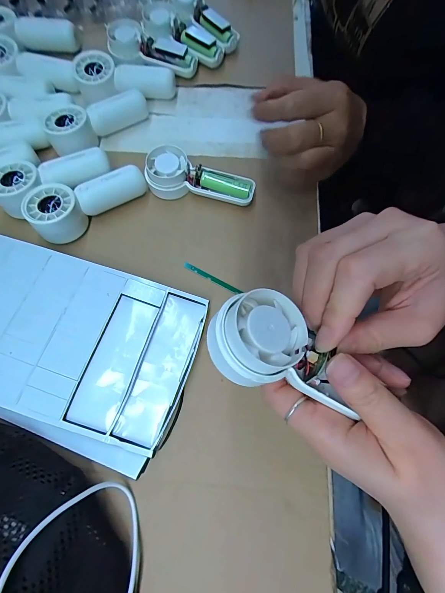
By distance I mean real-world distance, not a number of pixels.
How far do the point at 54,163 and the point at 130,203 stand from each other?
0.255 feet

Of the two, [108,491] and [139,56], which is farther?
[139,56]

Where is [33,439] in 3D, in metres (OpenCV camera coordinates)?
(-0.143, 0.109, 0.223)

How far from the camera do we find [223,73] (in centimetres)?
36.2

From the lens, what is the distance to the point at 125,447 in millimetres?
224

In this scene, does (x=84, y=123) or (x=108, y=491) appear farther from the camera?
(x=84, y=123)

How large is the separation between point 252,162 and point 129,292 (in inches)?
7.68

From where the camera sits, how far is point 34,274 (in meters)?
0.259

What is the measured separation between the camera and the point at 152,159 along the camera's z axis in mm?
293

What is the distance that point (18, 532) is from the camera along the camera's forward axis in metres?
0.175

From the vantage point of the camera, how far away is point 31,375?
23.0cm

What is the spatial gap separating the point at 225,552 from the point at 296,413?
145mm

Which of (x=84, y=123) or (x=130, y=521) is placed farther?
(x=84, y=123)

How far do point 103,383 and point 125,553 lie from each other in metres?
0.117

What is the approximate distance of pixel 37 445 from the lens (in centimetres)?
22.0

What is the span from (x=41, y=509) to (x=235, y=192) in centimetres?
29.3

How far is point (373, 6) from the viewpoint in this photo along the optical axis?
0.287m

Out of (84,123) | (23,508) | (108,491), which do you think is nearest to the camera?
(23,508)

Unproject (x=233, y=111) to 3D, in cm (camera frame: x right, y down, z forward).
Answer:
(1.3, -21.8, 34.6)

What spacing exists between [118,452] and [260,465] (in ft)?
0.361

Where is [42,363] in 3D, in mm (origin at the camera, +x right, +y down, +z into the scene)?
(-143, 53, 233)

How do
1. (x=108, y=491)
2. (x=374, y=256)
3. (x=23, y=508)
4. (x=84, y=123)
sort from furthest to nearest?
(x=84, y=123) > (x=108, y=491) > (x=23, y=508) > (x=374, y=256)

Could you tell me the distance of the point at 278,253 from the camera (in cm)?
28.2
